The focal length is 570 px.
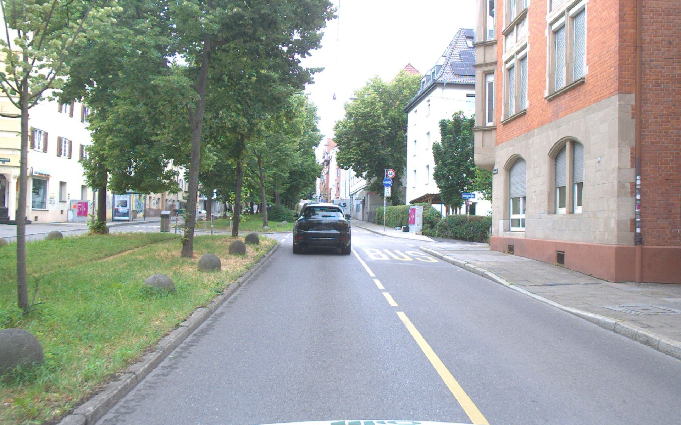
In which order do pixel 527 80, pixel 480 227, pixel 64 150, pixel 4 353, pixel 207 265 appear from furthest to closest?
pixel 64 150
pixel 480 227
pixel 527 80
pixel 207 265
pixel 4 353

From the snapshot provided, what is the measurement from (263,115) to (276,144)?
1512cm

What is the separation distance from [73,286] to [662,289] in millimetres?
11071

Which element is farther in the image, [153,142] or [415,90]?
[415,90]

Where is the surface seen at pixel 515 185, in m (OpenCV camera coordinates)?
(6.06, -0.81, 20.56)

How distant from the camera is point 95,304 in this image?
6.78 metres

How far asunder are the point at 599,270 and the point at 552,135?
15.3 feet

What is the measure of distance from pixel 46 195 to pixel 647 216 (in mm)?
37657

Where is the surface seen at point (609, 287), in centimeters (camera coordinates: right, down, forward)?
(562, 160, 1222)

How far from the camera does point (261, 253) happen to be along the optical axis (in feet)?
55.0

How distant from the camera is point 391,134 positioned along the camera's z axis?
63.2 meters

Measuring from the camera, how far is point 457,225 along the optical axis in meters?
35.5

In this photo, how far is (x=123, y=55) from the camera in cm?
1072

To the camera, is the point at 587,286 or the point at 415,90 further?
the point at 415,90

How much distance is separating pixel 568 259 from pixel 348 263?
19.6 feet

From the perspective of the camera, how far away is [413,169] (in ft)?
183

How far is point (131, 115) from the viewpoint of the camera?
18.6m

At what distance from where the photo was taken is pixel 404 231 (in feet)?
130

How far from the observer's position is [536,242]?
57.9ft

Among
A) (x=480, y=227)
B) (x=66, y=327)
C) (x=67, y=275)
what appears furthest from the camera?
(x=480, y=227)

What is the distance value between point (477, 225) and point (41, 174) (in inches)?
1116

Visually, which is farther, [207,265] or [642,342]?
[207,265]

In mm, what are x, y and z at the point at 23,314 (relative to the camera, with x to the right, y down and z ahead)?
(-3533, 1102, 6266)
